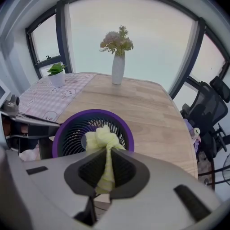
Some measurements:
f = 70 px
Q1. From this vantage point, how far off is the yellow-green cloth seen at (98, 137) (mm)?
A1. The camera is 114 millimeters from the yellow-green cloth seen at (98, 137).

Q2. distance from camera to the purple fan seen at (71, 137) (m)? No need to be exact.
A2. I'd estimate 0.13 meters.

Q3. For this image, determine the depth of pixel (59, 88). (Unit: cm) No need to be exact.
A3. It's about 36 centimeters away.

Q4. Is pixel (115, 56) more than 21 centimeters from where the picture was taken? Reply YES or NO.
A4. YES.

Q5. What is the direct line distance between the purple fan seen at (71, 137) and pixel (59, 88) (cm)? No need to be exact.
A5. About 44 centimeters.

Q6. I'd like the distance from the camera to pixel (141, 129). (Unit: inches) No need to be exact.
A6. Somewhere near 9 inches.

